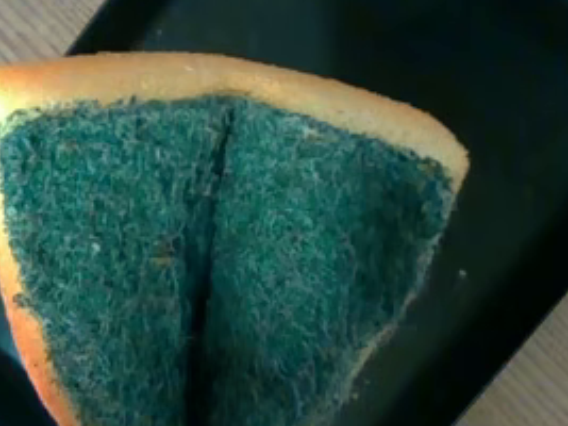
Q1. Between the point at [224, 1] and the point at [243, 392], what's the distance?
(A) 37 centimetres
(B) 23 centimetres
(C) 101 centimetres
(D) 62 centimetres
A1. B

Q2. If I'm looking through this camera, how far away is the point at [507, 33]?
(A) 109 centimetres
(B) 56 centimetres
(C) 29 centimetres
A2. C

Q3. Please determine whether the point at [224, 1] is closer to the camera than the point at [243, 392].
(A) Yes
(B) No
A3. B

